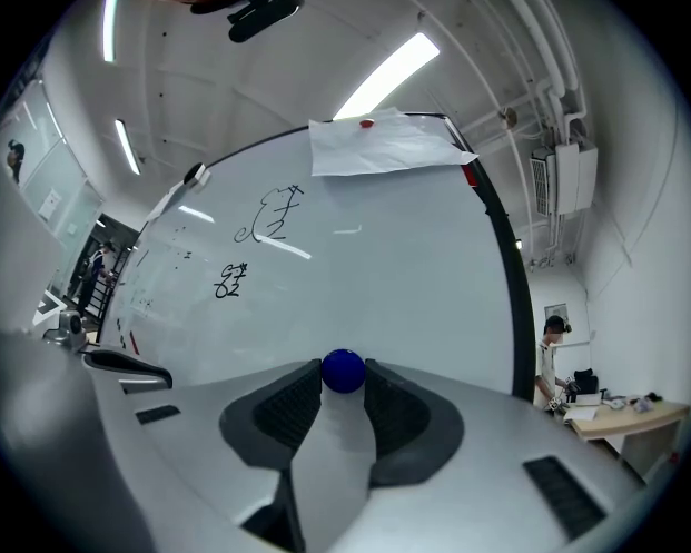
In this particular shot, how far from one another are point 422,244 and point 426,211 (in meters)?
0.04

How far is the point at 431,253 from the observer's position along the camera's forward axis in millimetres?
130

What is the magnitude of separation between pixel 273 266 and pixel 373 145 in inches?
9.47

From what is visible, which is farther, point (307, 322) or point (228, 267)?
point (228, 267)

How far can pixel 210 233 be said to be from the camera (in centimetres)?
22.5

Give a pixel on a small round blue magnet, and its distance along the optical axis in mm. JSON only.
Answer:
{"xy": [344, 371], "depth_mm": 108}

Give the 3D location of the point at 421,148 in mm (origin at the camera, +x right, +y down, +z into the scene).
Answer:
(107, -182, 193)

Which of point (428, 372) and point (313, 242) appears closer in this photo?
point (428, 372)

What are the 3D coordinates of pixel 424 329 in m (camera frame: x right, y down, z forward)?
(0.055, 0.037, 0.107)

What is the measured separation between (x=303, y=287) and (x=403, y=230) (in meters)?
0.10

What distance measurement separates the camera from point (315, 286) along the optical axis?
14.0 cm

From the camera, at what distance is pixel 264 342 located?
0.421ft

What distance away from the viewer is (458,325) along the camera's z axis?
10.2 centimetres

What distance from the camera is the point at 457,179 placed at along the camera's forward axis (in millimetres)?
161

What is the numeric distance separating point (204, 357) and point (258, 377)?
7.8 centimetres

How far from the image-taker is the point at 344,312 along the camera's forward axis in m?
0.12

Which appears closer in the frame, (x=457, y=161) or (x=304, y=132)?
(x=457, y=161)

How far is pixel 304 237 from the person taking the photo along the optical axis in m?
0.17
